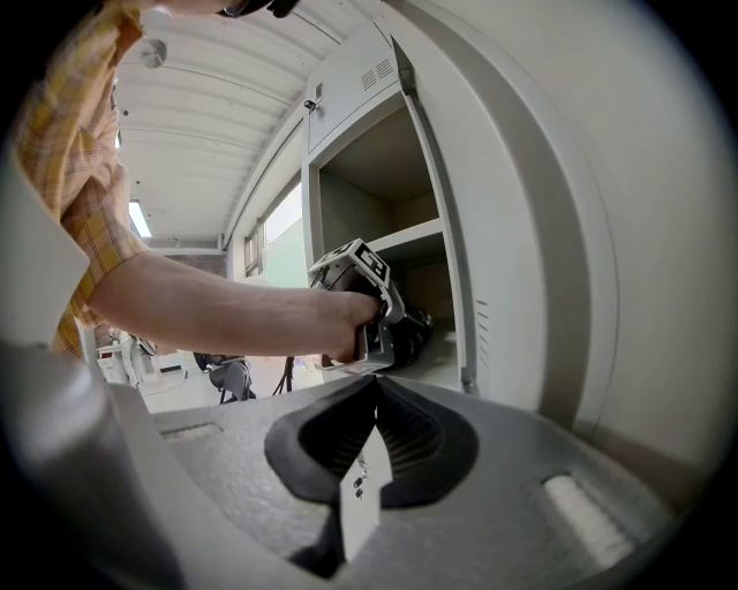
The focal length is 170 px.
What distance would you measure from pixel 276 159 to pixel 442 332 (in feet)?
7.514

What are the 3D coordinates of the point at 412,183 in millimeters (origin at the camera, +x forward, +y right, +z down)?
(491, 130, -341)

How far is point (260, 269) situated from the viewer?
2705 millimetres

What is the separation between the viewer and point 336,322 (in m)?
0.158

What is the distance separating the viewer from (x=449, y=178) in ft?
0.532

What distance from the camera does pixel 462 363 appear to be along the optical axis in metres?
0.167

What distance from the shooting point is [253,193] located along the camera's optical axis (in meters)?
2.048

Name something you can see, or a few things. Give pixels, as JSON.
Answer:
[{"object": "small white tag", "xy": [360, 490]}, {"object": "open door", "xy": [507, 229]}]

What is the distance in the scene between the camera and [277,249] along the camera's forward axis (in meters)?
2.260

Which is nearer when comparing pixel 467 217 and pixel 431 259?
pixel 467 217

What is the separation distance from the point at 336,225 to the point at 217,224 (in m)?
4.356

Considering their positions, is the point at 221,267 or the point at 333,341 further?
the point at 221,267

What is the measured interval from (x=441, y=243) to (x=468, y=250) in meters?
0.174

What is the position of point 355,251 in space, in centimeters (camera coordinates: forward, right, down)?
(18.7, -1.7, -4.4)

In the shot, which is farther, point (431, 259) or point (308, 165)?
point (431, 259)

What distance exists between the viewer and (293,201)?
2.035 metres

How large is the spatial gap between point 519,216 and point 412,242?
24.2 centimetres

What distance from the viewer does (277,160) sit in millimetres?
1532
